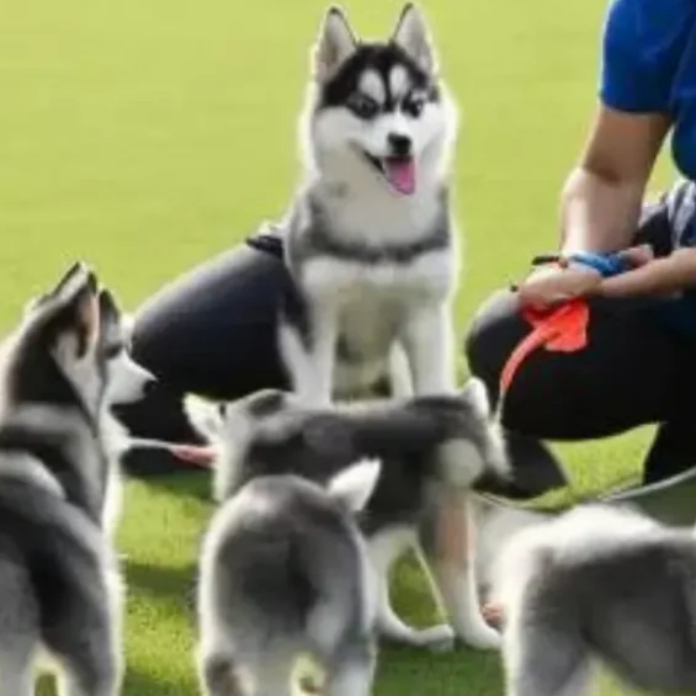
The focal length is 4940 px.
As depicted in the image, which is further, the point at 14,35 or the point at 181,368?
the point at 14,35

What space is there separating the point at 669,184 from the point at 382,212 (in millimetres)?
4596

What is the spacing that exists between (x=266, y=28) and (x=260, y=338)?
12.5 metres

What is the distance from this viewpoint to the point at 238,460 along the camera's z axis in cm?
892

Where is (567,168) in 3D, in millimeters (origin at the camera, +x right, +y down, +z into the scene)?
(785, -644, 17696)

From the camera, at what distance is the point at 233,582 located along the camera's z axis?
25.7ft

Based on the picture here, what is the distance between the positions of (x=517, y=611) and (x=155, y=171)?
10.5 m

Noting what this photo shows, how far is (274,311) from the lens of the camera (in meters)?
11.8

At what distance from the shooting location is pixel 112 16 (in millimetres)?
25219

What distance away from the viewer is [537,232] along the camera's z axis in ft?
51.3

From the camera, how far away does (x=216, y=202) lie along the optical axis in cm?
1683

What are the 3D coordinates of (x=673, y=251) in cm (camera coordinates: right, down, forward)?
(68, -20, 1027)

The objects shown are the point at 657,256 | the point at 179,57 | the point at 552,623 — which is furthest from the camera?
the point at 179,57

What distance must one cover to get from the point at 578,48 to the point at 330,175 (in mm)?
10792

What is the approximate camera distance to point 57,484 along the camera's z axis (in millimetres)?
8074

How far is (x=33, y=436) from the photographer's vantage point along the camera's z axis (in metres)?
8.22

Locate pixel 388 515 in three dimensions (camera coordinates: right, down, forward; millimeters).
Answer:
(74, 304, 8986)

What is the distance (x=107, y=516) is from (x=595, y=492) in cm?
253

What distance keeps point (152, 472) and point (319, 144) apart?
3.72 ft

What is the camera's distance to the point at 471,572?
30.1 feet

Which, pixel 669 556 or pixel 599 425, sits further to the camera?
pixel 599 425

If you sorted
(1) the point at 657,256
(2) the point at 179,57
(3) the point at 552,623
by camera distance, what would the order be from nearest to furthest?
(3) the point at 552,623, (1) the point at 657,256, (2) the point at 179,57

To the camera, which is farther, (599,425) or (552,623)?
(599,425)
